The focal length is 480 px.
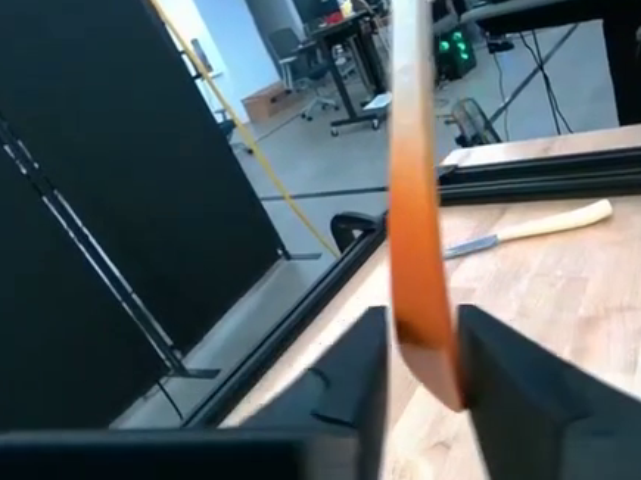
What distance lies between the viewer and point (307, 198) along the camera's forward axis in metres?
3.212

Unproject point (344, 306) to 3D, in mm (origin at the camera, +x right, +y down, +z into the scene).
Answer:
(26, 70, 499)

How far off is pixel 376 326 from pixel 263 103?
192.79 inches

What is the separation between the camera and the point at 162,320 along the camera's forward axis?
216.0cm

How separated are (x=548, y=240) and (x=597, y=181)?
0.086m

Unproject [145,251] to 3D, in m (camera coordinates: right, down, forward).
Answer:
(-0.739, 0.047, 2.121)

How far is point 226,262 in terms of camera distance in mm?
2413

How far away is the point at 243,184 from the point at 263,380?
2153mm

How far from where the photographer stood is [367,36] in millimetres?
4022

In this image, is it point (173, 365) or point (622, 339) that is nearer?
point (622, 339)

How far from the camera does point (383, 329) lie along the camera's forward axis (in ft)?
0.304

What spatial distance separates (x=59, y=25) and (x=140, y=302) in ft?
3.675

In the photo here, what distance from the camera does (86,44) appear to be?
1983 mm

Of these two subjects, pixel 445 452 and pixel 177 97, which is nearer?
pixel 445 452

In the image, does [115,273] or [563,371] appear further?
[115,273]

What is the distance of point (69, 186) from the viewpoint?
1916 mm

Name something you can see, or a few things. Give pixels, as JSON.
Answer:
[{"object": "spoon", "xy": [414, 248]}]

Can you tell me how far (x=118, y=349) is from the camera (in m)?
2.018
